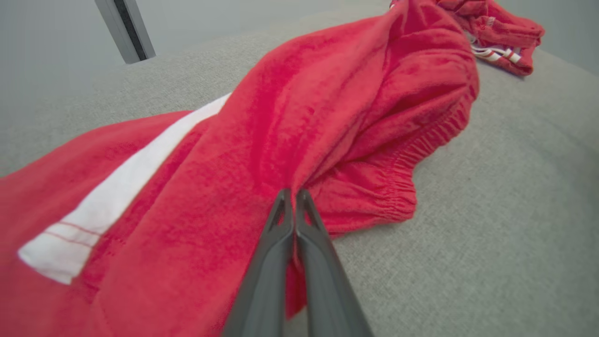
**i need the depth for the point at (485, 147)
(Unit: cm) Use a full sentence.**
Seen from the camera, the point at (485, 147) lies at a depth of 19.3 cm.

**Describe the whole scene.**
A red garment with a white stripe and a ribbed edge lies across a grey surface, with the dark fingers of a gripper at its middle. Another red piece of fabric with pale markings sits at the top right. Part of a grey metal-looking post shows at the top left.

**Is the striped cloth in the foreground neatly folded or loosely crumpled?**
It is loosely crumpled, with uneven folds.

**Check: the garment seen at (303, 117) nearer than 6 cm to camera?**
no

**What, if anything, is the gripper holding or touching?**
The gripper's fingertips are pinching or touching a piece of red fabric.

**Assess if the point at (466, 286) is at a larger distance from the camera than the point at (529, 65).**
no

